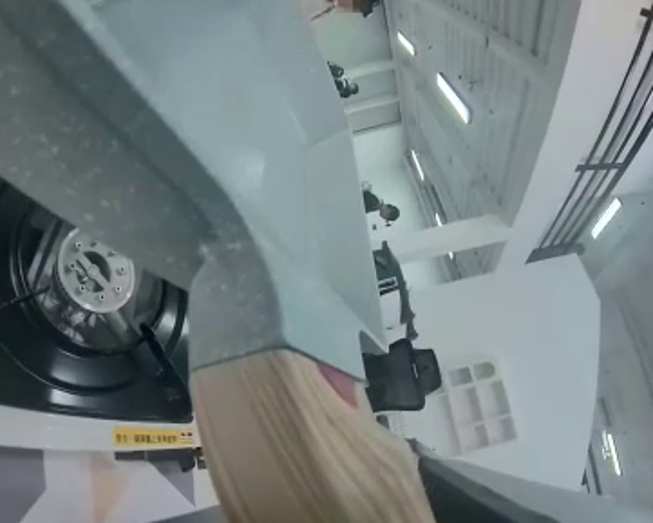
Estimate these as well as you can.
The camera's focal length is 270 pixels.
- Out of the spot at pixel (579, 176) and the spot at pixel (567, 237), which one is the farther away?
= spot at pixel (567, 237)
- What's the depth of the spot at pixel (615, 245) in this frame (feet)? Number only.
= 10.0
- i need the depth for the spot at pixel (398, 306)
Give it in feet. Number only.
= 7.2
